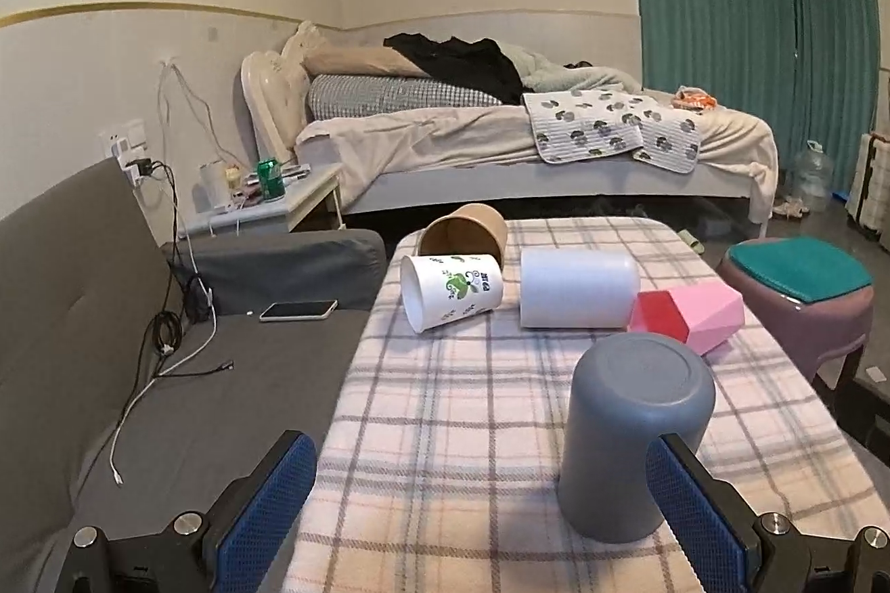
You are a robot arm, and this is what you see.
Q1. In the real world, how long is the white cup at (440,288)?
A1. Approximately 0.096 meters.

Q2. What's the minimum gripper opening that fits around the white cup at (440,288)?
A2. About 0.057 meters.

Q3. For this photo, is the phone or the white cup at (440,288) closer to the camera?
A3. Closer: the white cup

